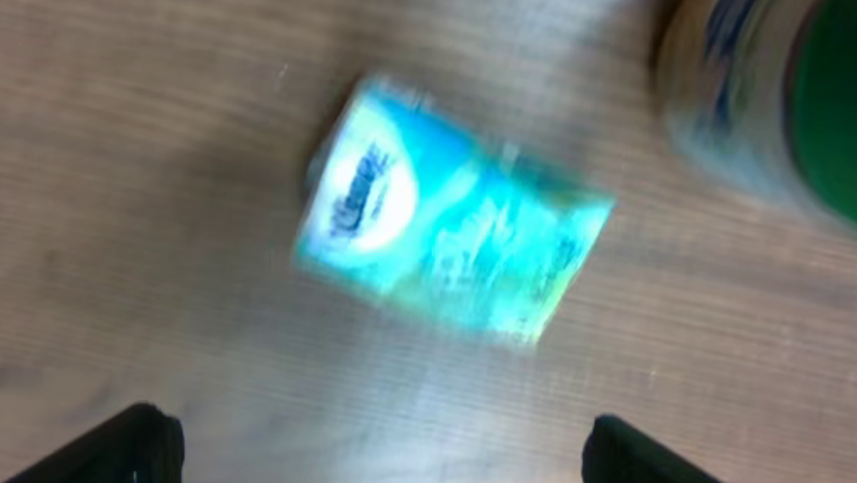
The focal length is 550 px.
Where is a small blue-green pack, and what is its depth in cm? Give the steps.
Pixel: (451, 227)
Endpoints: (324, 161), (565, 290)
Apparent size = sqrt((565 - 324)**2 + (290 - 161)**2) = 273 px
Physical size ~ 7.3 cm
Distance = focal length * physical size / apparent size = 550 * 7.3 / 273 = 14.7 cm
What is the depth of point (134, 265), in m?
0.184
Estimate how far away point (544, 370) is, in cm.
18.8
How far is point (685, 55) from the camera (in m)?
0.134
